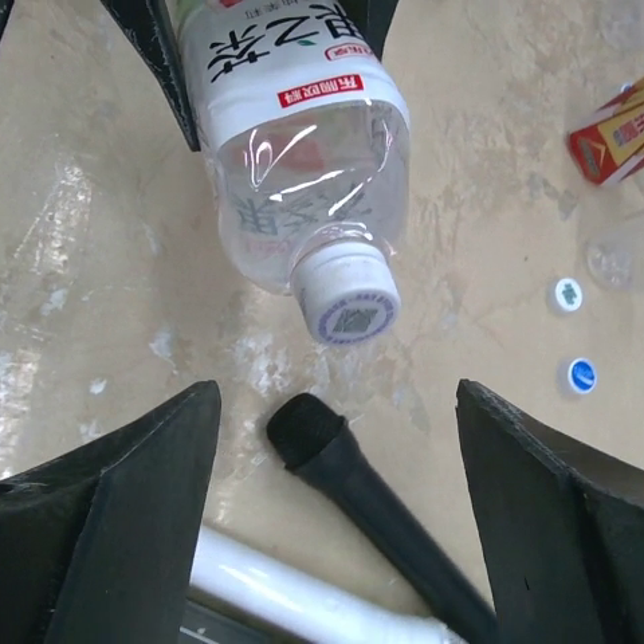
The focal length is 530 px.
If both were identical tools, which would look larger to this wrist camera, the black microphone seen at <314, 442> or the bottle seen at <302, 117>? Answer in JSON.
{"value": "the bottle"}
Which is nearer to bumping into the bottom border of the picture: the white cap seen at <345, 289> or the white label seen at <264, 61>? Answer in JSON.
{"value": "the white cap"}
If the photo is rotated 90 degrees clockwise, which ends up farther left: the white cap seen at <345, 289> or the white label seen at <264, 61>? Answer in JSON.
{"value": "the white cap"}
